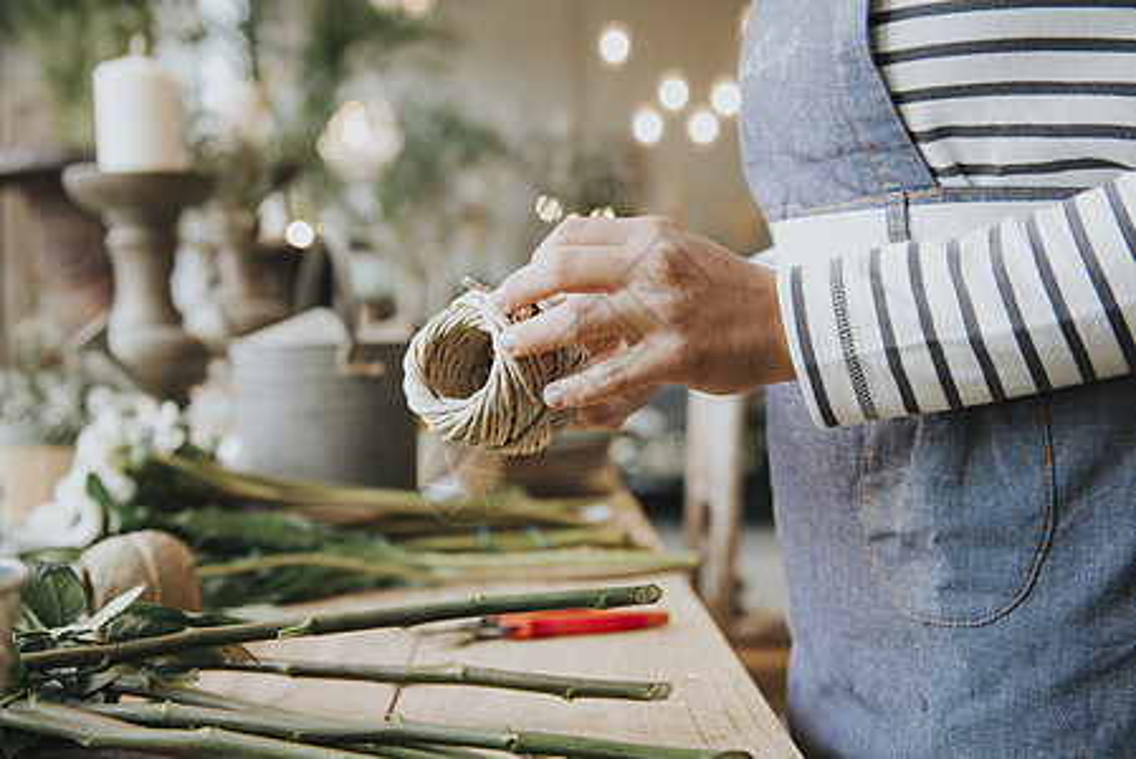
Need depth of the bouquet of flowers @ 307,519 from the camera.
About 1294 mm
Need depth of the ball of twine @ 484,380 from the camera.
About 918 mm
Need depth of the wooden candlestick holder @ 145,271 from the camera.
About 1647 mm
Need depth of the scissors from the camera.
About 1101 mm
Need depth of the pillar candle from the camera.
About 1624 mm
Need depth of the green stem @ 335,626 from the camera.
About 895 mm
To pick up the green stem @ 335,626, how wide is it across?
About 9 mm
